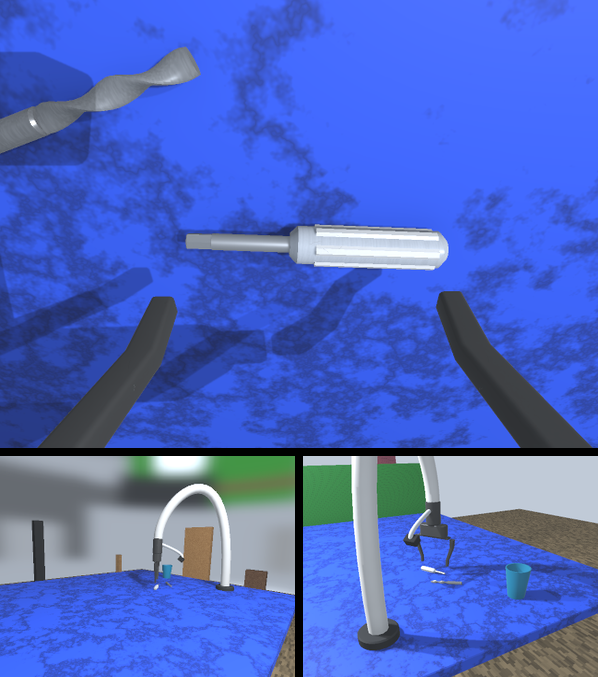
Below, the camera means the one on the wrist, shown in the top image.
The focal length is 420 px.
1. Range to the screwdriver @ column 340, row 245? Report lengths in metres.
about 0.161 m
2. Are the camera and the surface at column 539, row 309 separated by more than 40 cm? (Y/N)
N
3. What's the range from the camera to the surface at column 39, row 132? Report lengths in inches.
about 5.4 in
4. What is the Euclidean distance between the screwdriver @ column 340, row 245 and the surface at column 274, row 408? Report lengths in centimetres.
about 13.9 cm
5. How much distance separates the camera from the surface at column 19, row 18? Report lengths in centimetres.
about 12.5 cm
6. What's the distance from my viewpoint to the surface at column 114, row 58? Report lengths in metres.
about 0.133 m
